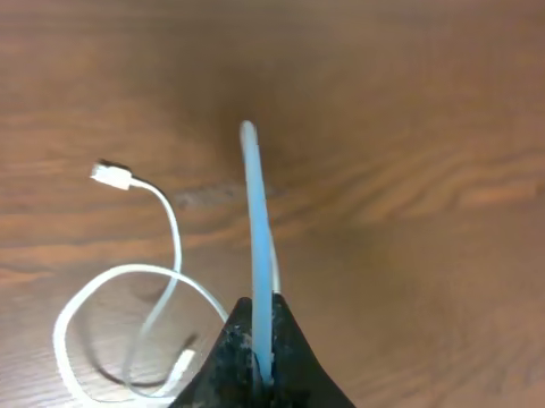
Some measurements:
[request] For this image, determine the depth of the point at <425, 23>. Roughly is fine. Tell me briefly.
[reply] Roughly 39 cm from the viewpoint.
[request] The point at <390, 162> is further than the point at <218, 252> by how much? Roughly is fine. Tell me briefly.
[reply] Approximately 5 cm.
[request] Please tell me the depth of the point at <484, 134> as seen from the camera. Roughly is fine. Tell me briefly.
[reply] The depth is 39 cm.
